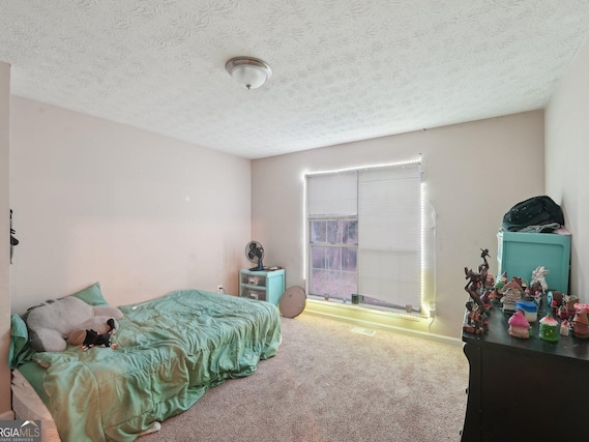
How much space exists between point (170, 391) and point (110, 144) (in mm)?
2610

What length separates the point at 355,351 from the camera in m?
2.90

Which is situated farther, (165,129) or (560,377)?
(165,129)

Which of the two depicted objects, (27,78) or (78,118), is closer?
(27,78)

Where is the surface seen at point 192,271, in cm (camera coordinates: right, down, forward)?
(-144, 72, 386)

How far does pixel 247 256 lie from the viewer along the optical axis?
14.1 ft

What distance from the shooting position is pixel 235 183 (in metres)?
4.53

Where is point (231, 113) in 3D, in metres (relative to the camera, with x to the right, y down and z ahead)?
(-0.64, -1.10, 2.76)

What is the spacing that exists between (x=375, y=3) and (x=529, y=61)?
1.29m

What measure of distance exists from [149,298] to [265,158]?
2.70m

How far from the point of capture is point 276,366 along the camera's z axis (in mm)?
2639

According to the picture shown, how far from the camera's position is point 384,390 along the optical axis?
222cm

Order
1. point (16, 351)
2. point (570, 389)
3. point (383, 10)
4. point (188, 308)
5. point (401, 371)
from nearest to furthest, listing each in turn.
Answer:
point (570, 389), point (383, 10), point (16, 351), point (401, 371), point (188, 308)

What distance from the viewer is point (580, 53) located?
1.59 metres

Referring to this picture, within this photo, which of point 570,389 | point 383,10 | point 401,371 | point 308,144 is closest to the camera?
point 570,389

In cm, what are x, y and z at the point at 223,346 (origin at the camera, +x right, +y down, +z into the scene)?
(-64, 113, 244)

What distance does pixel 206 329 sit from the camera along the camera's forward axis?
2458 millimetres

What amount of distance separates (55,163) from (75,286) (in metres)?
1.22

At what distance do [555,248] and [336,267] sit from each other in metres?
2.54

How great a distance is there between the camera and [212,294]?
349 centimetres

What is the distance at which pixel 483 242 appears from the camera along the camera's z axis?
2.87 metres

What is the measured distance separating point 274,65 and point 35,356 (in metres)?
2.64
